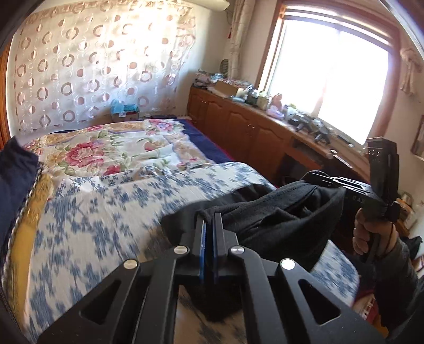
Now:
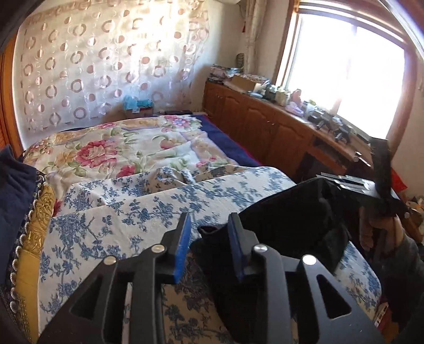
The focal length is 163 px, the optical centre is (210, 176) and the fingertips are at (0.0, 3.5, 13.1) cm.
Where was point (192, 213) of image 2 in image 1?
[164, 197]
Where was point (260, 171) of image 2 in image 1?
[229, 166]
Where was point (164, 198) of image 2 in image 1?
[142, 185]
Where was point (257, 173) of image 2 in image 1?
[226, 167]
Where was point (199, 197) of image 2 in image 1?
[170, 185]
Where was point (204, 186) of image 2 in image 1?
[176, 177]
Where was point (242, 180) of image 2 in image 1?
[211, 173]
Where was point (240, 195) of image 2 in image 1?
[207, 184]
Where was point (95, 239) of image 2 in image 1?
[83, 216]
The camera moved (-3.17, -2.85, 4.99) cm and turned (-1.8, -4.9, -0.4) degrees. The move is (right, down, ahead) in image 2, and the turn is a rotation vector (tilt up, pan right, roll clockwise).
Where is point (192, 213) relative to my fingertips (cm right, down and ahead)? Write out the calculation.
Match in image 1: (164, 197)
Lens distortion: small
Corrected for the turn = (164, 197) rotated by (1.8, 4.9, 0.4) degrees = (179, 191)
Parallax in y = 191 − 213 = -22 px
Pixels from centre = 191 − 176 = 15 px
Depth = (focal length × move down − pixels from centre × move ahead) / parallax = (163 × (-2.85) − 15 × 4.99) / (-22) = (-464.55 − 74.85) / (-22) = -539.4 / (-22) = 24.5 cm
Right of the camera ≈ -2.8 cm
Down from the camera ≈ 5.7 cm
Offset = (right, down, depth) − fingertips = (-2.8, 5.7, 24.5) − (0.0, 3.5, 13.1) = (-2.8, 2.2, 11.4) cm
If I closed now, would that point be between the fingertips? no
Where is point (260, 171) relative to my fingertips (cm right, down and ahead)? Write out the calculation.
Match in image 1: (229, 166)
Lens distortion: too large to triangulate
Estimated depth ≈ 36.7 cm
Right of the camera ≈ 11.7 cm
Down from the camera ≈ -1.0 cm
Offset = (right, down, depth) − fingertips = (11.7, -1.0, 36.7) − (0.0, 3.5, 13.1) = (11.7, -4.5, 23.6) cm
If I closed now, would that point be between the fingertips? no
